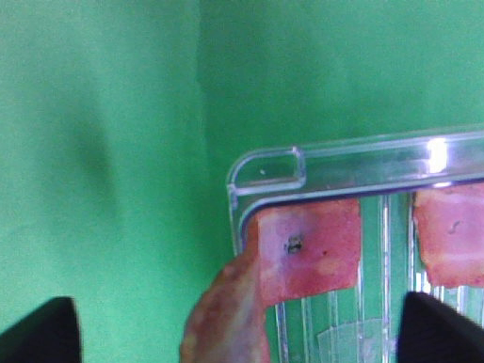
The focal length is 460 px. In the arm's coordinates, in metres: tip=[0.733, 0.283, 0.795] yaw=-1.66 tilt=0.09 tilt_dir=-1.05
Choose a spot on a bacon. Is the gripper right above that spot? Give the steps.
Bacon: at (479, 229)
Going straight down, the gripper lands at: (237, 327)
Offset right in the image: about 0.099 m
Offset up in the image: about 0.004 m
Image right, in the arm's axes = (cos(yaw), sin(yaw)) = (cos(-1.66), sin(-1.66)) = (-0.089, -0.996)
Image up, in the arm's axes = (-sin(yaw), cos(yaw)) = (0.996, -0.089)
Move = offset right * image right + offset up * image up = 0.099 * (-0.089, -0.996) + 0.004 * (0.996, -0.089) = (-0.005, -0.099) m
Goal = tip + move = (0.733, 0.283) + (-0.005, -0.099) = (0.728, 0.184) m
Distance to move = sqrt((-0.005)^2 + (-0.099)^2) = 0.099 m
Lined up (within 0.02 m)? 0.099 >= 0.02, so no
